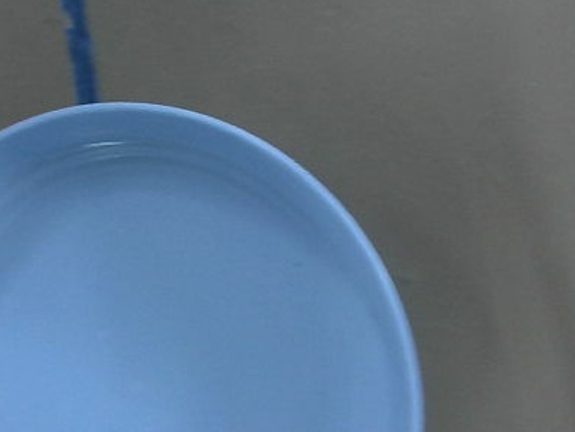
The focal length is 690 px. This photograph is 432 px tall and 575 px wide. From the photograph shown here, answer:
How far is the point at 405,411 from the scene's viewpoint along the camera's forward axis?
0.227 m

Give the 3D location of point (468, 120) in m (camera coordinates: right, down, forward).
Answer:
(0.064, -0.034, 0.244)

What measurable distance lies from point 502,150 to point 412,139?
0.031 metres

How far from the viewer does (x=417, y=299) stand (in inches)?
9.63

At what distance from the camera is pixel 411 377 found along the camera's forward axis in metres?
0.224

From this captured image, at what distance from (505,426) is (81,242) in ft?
0.543

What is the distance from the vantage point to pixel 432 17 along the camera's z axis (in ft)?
0.809

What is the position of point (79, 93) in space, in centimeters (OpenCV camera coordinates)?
(-8.0, -4.7, 26.5)

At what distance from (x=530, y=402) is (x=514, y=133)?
93 mm

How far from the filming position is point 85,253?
26.0 centimetres

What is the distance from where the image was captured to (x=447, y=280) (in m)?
0.243

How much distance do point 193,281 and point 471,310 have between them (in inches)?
3.91

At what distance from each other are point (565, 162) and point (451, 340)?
0.073m

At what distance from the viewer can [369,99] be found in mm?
249

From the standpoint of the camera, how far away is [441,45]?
246 millimetres

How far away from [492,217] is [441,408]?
0.225 ft

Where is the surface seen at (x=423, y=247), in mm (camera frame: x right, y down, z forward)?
(48, 11, 245)

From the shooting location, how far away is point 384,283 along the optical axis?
0.223 meters
